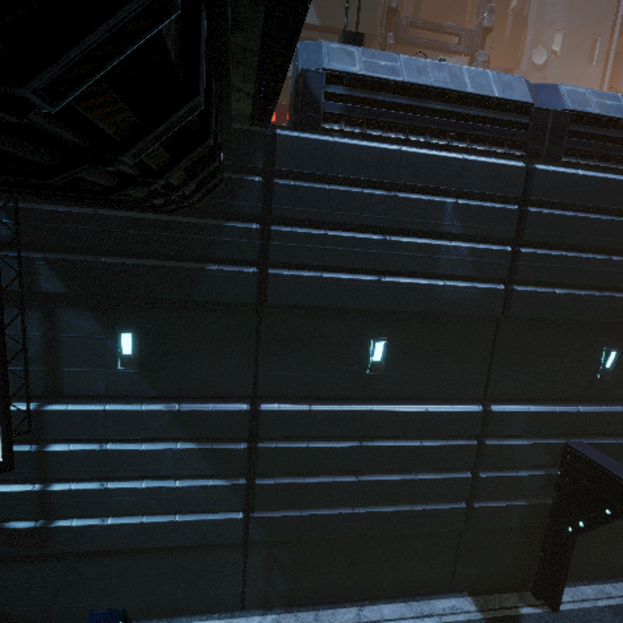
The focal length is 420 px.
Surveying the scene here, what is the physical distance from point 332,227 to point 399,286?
2062 millimetres

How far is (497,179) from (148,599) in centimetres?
1322

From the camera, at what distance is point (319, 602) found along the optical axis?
11254mm

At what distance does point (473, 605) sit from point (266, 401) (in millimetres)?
8601

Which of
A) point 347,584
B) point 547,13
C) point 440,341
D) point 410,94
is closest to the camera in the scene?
point 410,94

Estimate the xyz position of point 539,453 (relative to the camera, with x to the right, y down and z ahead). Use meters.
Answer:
(6.27, 3.92, 11.35)

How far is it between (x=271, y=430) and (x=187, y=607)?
17.6 feet

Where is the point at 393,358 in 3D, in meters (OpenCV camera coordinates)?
(2.02, 1.18, 10.30)

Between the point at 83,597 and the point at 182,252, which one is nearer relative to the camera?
the point at 182,252

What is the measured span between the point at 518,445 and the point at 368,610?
6099 millimetres

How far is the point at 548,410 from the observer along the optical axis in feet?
36.6

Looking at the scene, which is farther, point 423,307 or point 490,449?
point 490,449

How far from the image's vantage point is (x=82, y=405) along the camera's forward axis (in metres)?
9.08

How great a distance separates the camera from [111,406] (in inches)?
361

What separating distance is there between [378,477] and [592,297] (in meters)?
7.15

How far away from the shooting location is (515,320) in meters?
10.7

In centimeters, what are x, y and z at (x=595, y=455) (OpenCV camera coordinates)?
(740, 374, 1072)

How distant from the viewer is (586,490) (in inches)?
417

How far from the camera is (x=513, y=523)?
38.2ft

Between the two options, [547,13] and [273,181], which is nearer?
[273,181]

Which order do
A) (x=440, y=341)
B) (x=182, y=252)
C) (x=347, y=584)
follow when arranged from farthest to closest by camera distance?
(x=347, y=584), (x=440, y=341), (x=182, y=252)

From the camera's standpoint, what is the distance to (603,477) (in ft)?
33.3

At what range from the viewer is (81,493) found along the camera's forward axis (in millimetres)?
9351
